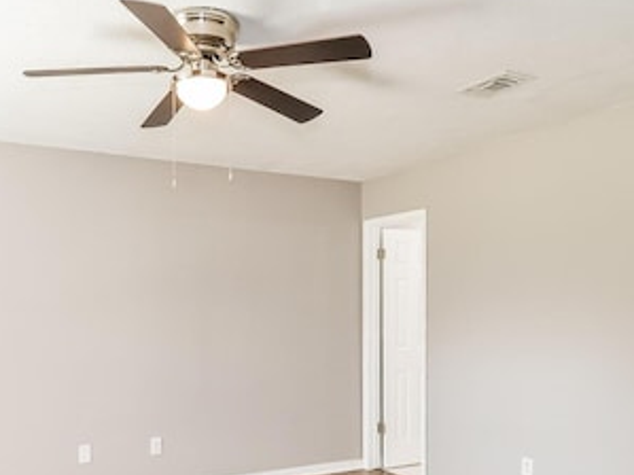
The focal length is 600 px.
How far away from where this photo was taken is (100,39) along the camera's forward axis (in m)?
2.42

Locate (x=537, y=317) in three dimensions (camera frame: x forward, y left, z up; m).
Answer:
(3.90, -1.32, -0.52)

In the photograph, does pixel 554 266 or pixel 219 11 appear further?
pixel 554 266

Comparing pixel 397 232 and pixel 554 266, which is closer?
pixel 554 266

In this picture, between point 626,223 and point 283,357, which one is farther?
point 283,357

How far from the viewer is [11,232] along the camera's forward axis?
12.1 feet

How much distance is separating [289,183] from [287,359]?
1.43 m

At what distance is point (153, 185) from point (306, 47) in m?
2.56

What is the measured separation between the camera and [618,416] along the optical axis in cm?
342

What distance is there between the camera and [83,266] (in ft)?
13.0

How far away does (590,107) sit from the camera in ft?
11.9

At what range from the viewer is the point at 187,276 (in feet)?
14.4

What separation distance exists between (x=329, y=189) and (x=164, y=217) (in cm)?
150

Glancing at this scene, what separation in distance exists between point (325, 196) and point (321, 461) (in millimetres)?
2209

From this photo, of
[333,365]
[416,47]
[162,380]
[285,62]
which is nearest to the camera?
[285,62]

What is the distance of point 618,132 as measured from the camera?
3.59m

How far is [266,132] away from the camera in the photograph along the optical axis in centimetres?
380

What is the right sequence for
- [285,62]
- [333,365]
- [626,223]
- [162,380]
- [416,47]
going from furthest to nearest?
[333,365] > [162,380] > [626,223] > [416,47] > [285,62]

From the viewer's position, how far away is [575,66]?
3038 mm

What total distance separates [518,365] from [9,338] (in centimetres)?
328

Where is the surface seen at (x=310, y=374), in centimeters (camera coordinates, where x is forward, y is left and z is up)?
(487, 7, -114)

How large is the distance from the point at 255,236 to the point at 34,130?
1.82 metres

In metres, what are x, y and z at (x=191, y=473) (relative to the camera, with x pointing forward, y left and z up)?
(4.19, 0.94, -1.76)
